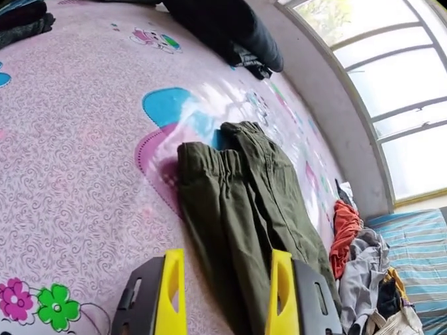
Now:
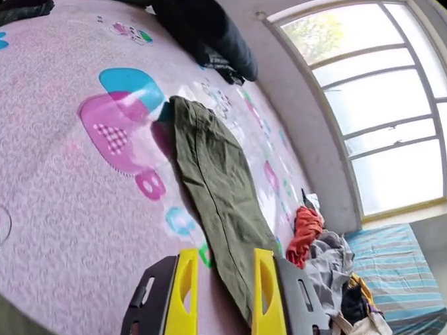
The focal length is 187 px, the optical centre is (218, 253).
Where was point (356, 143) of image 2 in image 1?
[385, 125]
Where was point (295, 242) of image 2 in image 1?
[337, 245]
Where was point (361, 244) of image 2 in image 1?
[393, 231]
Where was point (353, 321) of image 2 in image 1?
[387, 315]
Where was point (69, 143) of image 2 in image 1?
[141, 210]
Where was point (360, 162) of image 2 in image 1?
[390, 145]
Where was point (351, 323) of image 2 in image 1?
[385, 317]
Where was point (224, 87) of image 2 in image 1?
[256, 85]
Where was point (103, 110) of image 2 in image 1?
[161, 153]
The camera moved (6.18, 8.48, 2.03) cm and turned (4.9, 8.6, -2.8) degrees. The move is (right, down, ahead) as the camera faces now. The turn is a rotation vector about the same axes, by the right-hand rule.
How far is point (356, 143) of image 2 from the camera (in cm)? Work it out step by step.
Match in image 1: (385, 125)
Lens distortion: too large to triangulate
Depth by eye ≈ 151.9 cm
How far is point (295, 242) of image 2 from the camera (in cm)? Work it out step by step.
Match in image 1: (337, 245)
Lens distortion: too large to triangulate
Depth by eye ≈ 65.0 cm
